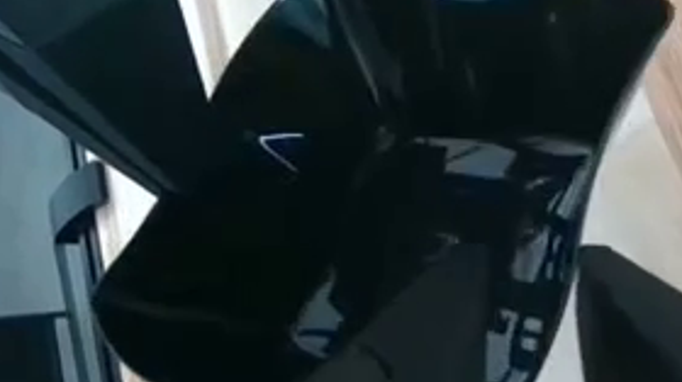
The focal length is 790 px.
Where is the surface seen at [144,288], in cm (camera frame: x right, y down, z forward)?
(-3.5, 1.7, 15.1)

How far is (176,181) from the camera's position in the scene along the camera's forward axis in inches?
5.92

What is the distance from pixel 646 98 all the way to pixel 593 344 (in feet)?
0.501

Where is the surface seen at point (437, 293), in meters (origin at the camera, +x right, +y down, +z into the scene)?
(0.011, 0.011, 0.088)

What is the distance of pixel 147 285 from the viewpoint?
15.1cm

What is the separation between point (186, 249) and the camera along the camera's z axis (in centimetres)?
15.3

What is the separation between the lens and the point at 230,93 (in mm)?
158

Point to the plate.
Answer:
(407, 161)

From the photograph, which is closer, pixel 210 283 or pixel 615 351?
pixel 615 351

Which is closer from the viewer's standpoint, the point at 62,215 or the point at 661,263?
the point at 661,263

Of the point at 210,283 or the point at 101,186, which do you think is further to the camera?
the point at 101,186

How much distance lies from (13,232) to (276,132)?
2.595 metres

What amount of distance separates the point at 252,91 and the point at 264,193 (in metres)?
0.020

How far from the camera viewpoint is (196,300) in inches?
5.96

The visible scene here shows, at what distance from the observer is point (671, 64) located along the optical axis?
0.221m

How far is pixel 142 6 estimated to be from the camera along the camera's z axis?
146mm

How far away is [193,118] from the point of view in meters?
0.152

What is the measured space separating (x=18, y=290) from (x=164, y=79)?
8.412ft
